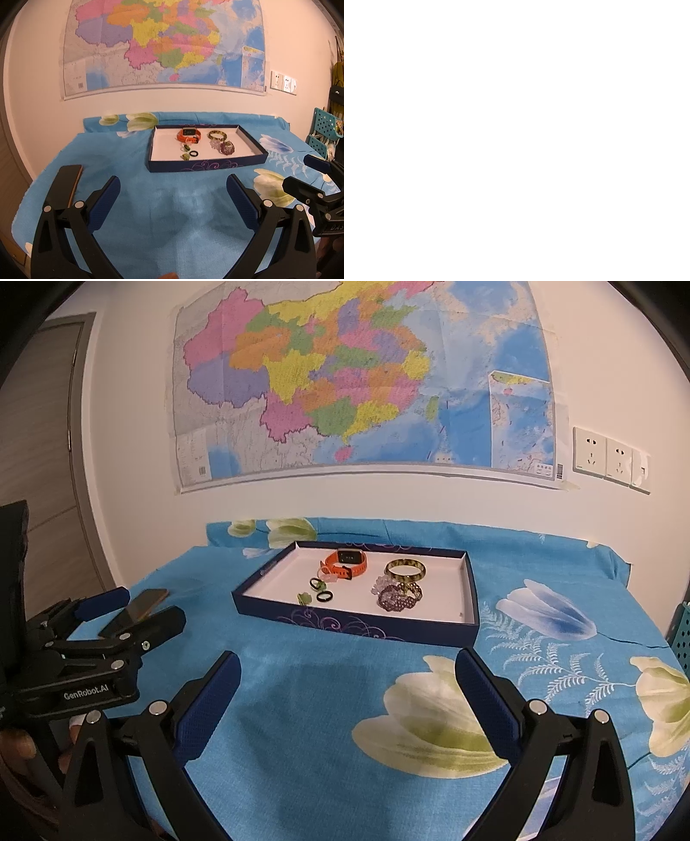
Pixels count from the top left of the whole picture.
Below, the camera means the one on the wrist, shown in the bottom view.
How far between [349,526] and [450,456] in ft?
0.78

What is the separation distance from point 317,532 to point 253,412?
1.028ft

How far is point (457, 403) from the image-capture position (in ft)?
1.17

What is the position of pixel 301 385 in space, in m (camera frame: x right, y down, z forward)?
(-0.089, -0.385, 0.414)

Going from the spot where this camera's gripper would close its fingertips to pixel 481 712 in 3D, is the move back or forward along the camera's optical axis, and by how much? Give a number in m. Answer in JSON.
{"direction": "back", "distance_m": 0.053}

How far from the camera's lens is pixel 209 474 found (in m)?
0.58

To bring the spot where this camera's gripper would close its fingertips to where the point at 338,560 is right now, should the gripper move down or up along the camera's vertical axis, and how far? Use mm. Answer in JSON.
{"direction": "up", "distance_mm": 67}

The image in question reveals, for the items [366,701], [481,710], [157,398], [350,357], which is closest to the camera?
[481,710]

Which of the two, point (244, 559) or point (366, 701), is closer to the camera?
point (366, 701)

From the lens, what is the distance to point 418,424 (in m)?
0.40

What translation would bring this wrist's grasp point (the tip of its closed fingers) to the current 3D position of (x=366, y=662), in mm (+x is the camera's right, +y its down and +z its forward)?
(19, 45, 119)

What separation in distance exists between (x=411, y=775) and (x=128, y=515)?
1.19 metres

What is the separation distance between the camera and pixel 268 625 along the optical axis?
12.21 inches

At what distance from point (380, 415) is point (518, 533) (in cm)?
33.7

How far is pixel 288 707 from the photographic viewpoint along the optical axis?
205mm

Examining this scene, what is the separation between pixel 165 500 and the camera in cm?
67.0

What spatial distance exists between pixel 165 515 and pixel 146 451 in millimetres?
239

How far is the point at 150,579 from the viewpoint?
440 millimetres

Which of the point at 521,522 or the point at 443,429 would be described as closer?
the point at 443,429

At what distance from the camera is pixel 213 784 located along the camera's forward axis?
134 mm

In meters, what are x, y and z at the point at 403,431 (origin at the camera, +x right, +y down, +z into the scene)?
(0.101, -0.265, 0.414)

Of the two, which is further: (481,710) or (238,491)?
(238,491)

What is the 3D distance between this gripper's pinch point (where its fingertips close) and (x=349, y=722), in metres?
0.10

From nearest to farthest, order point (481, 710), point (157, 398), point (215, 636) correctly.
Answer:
point (481, 710)
point (215, 636)
point (157, 398)

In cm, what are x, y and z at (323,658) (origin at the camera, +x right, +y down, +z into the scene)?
(-2.3, 7.9, 25.7)

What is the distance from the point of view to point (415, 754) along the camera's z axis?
157 mm

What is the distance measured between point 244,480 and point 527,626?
615 millimetres
